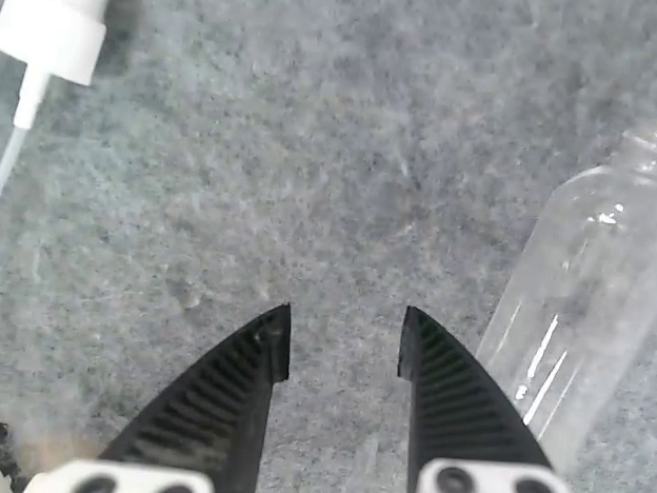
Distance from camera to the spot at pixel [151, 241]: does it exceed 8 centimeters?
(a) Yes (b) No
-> a
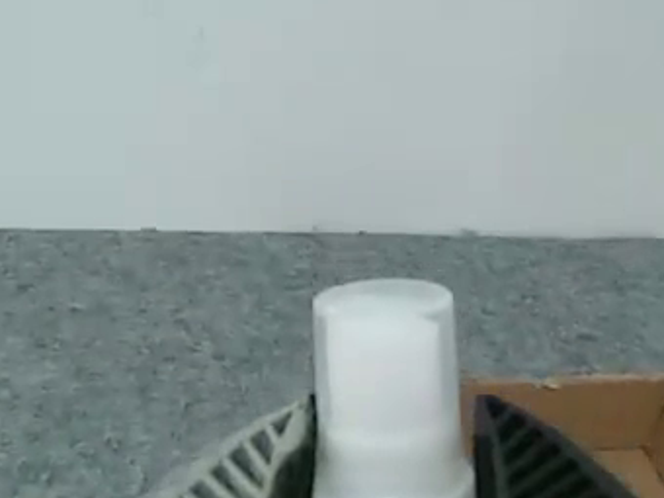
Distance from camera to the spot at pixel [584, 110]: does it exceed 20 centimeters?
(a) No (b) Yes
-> b
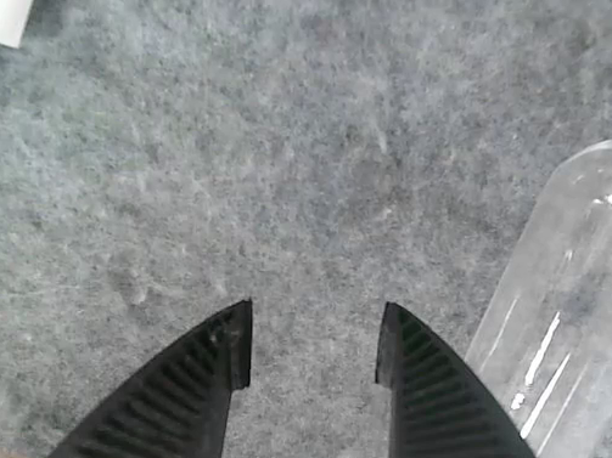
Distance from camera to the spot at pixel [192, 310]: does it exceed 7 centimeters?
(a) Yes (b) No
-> a
